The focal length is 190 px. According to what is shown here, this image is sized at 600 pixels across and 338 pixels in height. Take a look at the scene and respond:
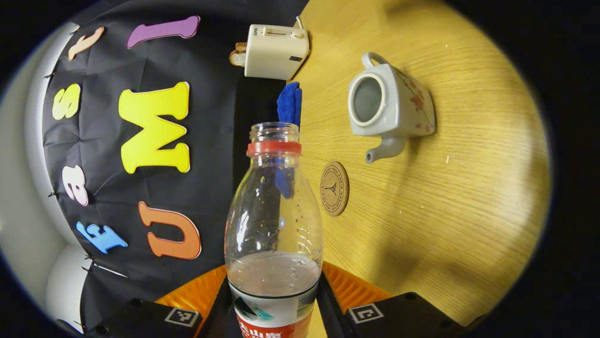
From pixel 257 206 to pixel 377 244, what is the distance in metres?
0.157

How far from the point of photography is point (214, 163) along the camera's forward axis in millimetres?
534

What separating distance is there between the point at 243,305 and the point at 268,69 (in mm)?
512

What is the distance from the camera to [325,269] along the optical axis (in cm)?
11.3

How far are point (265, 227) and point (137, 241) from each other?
2.748 feet

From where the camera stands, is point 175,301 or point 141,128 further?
point 141,128

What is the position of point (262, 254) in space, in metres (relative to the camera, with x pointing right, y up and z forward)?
(-0.018, -0.048, 0.083)

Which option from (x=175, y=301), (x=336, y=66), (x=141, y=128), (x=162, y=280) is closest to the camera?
(x=175, y=301)

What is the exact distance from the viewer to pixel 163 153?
1.584ft

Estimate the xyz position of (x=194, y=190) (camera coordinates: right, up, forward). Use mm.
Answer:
(-339, -76, 537)

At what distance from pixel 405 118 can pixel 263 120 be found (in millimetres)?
502

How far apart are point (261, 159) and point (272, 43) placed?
39.3 centimetres

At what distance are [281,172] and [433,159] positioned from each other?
0.127 metres

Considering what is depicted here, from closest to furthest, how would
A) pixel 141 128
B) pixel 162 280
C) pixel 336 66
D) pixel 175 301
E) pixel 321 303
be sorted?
1. pixel 175 301
2. pixel 321 303
3. pixel 336 66
4. pixel 141 128
5. pixel 162 280

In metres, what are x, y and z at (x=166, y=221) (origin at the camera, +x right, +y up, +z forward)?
(-0.481, -0.212, 0.534)

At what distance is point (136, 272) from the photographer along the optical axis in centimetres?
49.7

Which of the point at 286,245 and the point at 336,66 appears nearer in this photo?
the point at 286,245

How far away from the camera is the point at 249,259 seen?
0.271 feet

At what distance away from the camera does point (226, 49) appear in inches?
18.04

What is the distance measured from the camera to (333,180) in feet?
0.938

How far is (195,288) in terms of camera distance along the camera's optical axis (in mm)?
76

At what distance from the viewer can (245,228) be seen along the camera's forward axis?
3.40 inches

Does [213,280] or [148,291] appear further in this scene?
[148,291]
